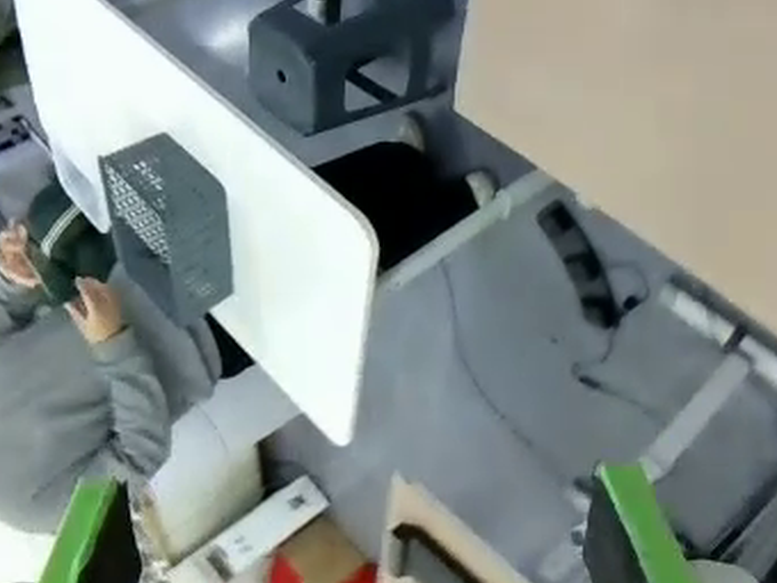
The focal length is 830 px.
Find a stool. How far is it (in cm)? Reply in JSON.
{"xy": [305, 62], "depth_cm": 184.5}
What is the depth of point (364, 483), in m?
3.955
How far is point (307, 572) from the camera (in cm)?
412.2
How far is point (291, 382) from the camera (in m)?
1.533
